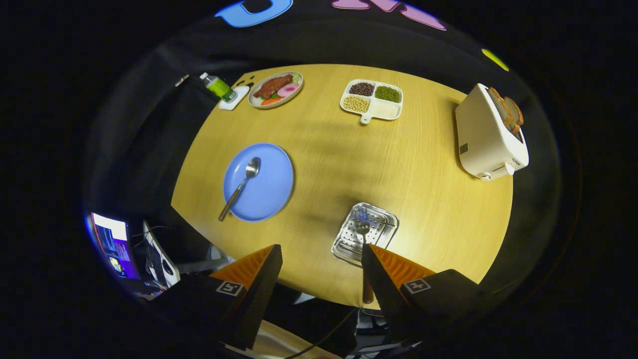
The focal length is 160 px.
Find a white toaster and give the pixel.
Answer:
(491, 134)

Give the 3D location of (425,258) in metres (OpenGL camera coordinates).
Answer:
(0.202, -0.164, -0.246)

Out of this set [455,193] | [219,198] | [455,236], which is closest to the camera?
[455,236]

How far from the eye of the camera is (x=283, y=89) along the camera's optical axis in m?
0.434

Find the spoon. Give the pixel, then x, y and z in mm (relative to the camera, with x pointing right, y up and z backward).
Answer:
(240,187), at (-200, -4, -363)

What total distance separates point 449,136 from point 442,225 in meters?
0.250

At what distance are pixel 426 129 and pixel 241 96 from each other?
25.55 inches

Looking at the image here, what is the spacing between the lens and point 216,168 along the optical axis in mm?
423

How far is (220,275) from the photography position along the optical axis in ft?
0.245

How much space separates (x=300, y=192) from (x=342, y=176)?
9.7 centimetres

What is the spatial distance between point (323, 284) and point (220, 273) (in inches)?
10.83

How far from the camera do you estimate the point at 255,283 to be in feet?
0.244

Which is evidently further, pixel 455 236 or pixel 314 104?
pixel 314 104

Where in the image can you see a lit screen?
(113, 244)

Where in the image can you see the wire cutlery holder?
(382, 229)

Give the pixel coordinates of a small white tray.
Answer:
(235, 98)

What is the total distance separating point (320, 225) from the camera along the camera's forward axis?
1.039 ft

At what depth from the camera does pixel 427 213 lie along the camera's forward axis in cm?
27.3

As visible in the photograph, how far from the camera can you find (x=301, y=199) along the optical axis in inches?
13.34

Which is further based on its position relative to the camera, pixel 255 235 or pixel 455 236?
pixel 255 235

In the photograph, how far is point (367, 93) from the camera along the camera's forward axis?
1.187 ft

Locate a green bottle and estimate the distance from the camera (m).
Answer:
(218, 86), 0.395 m

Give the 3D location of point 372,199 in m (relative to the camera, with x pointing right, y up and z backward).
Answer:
(0.096, -0.030, -0.306)
